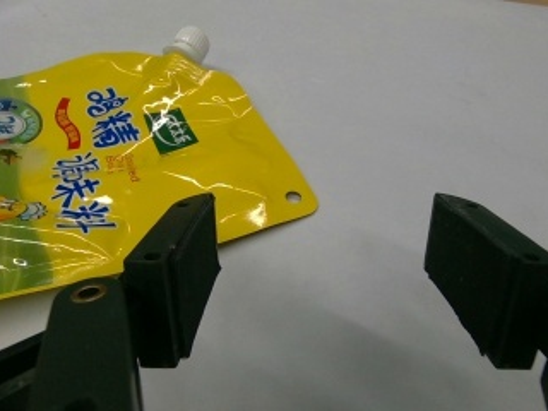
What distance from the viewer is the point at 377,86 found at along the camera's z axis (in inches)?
8.56

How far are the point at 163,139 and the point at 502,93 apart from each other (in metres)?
0.190

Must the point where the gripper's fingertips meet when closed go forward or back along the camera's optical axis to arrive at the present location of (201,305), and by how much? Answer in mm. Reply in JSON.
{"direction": "back", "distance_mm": 26}

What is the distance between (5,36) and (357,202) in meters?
0.285

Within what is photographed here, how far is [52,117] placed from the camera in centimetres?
19.2

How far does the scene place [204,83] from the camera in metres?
0.200

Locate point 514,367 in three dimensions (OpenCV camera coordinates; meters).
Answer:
(0.046, 0.031, 0.068)

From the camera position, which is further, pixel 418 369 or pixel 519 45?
pixel 519 45

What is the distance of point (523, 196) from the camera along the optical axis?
0.510 ft

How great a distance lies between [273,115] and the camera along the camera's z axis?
0.201 m

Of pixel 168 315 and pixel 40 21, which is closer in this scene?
pixel 168 315

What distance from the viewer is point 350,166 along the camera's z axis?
0.564ft

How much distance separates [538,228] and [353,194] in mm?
75

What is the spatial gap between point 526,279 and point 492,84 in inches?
7.65

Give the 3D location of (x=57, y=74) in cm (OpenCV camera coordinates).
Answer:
(-11.7, -7.1, 20.6)

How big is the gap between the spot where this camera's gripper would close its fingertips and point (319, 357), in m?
0.041

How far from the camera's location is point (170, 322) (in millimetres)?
69

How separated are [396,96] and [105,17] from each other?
23.3 centimetres

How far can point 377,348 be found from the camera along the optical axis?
0.116 metres

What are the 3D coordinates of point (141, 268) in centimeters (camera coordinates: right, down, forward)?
(-2.4, 1.1, 6.8)

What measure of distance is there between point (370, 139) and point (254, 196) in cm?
7.1

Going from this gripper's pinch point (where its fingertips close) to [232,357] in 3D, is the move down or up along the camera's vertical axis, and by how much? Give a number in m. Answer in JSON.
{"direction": "down", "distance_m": 0.041}

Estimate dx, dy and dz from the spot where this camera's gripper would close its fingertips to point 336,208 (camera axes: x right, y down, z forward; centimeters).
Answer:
(1.2, -0.5, 4.3)

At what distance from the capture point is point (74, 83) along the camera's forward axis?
20.4 cm

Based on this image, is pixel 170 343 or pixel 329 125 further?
pixel 329 125

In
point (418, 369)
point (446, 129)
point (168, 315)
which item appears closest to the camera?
point (168, 315)

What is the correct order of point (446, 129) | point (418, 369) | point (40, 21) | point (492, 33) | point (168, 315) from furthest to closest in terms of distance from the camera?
point (40, 21)
point (492, 33)
point (446, 129)
point (418, 369)
point (168, 315)
